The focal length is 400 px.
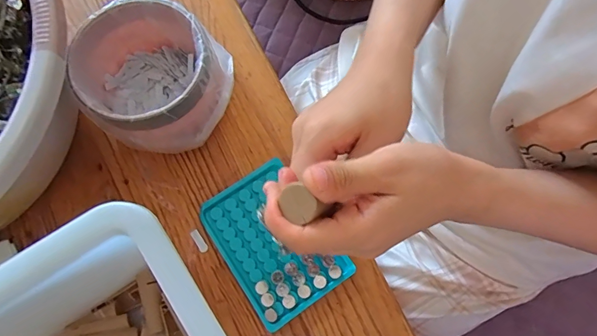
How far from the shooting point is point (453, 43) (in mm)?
271

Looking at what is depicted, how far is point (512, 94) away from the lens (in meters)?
0.26

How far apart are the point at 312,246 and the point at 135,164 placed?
0.26 meters

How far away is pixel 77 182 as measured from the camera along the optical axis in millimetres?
389

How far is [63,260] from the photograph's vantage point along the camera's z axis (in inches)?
10.14

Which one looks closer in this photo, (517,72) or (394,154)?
(394,154)

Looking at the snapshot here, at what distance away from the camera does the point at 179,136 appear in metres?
0.37

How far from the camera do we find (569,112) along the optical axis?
229 mm

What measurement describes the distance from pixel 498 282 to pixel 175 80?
14.47 inches

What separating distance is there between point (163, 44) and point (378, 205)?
0.30m

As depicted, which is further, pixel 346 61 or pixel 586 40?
pixel 346 61

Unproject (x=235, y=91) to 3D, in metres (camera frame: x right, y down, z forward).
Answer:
(-0.065, -0.080, 0.413)

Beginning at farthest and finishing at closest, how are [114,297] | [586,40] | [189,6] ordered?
[189,6]
[114,297]
[586,40]

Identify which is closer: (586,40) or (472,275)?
(586,40)

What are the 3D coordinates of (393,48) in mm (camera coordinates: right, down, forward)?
(62, -78, 259)

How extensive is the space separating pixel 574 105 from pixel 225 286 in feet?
0.98

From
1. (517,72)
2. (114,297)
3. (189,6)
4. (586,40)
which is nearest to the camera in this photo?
(586,40)

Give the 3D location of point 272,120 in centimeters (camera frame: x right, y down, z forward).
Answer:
(-2.7, -4.9, 41.2)

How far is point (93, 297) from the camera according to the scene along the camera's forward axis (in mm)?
337

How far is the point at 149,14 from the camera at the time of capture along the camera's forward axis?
1.198ft

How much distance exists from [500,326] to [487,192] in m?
0.29

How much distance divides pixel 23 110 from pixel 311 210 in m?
0.21

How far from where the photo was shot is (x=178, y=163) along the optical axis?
394 millimetres
